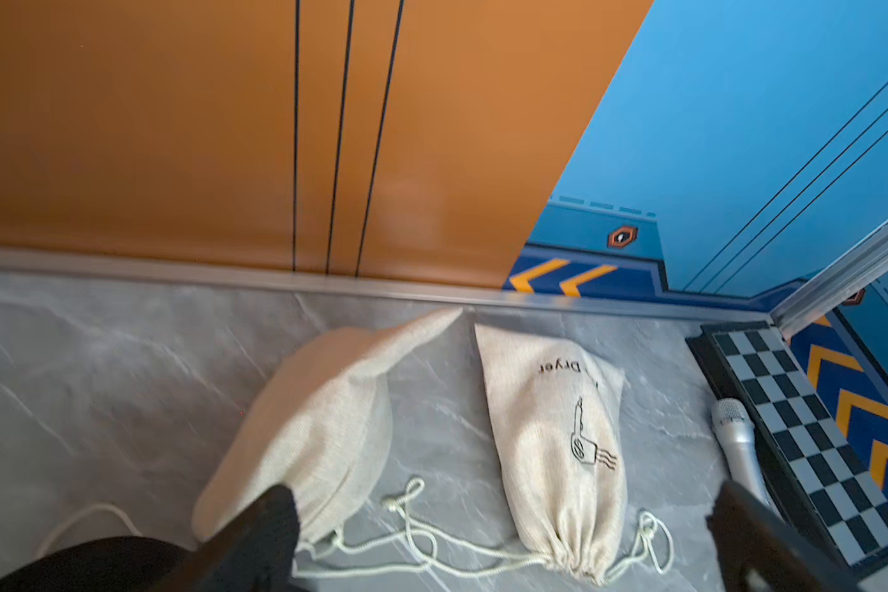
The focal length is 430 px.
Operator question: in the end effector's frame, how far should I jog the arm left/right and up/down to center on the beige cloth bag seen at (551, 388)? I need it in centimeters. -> To line the gripper up with the beige cloth bag seen at (551, 388) in its own frame, it should move 4.6cm to the right and 22.1cm down.
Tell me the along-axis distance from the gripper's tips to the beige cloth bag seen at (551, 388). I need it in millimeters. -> The forward offset of the beige cloth bag seen at (551, 388) from the gripper's fingertips along the tool axis is 280mm.
